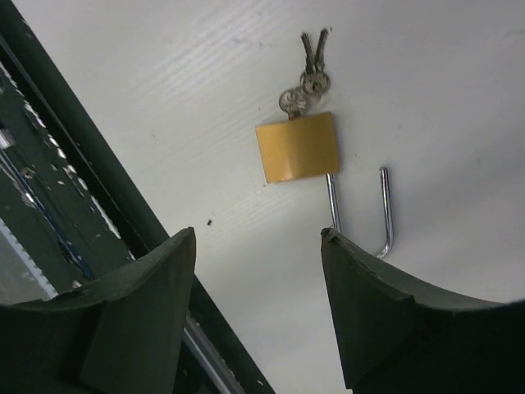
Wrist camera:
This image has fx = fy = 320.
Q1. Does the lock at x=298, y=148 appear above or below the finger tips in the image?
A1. above

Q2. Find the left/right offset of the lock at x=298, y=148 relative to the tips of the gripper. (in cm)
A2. right: 2.8

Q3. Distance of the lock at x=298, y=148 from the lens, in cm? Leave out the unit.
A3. 23.5

